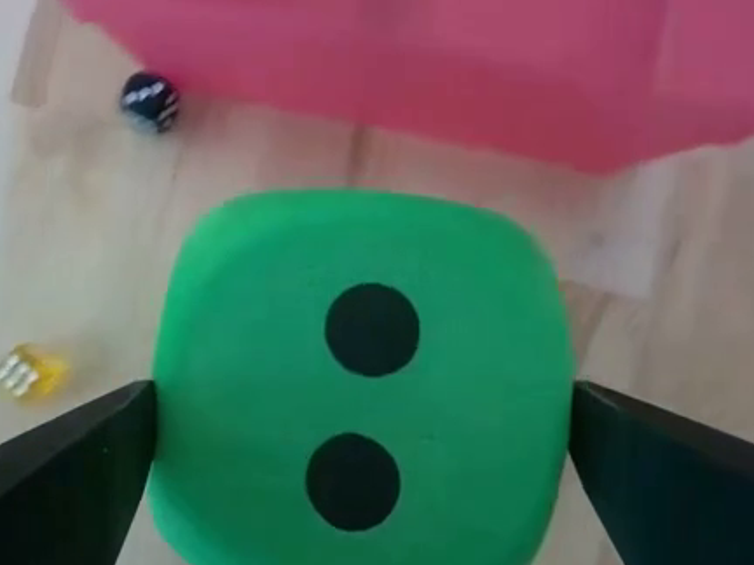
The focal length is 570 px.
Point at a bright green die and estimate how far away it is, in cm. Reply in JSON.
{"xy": [363, 374], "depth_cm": 10.1}
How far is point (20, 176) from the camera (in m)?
0.186
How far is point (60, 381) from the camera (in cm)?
17.8
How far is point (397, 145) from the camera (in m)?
0.183
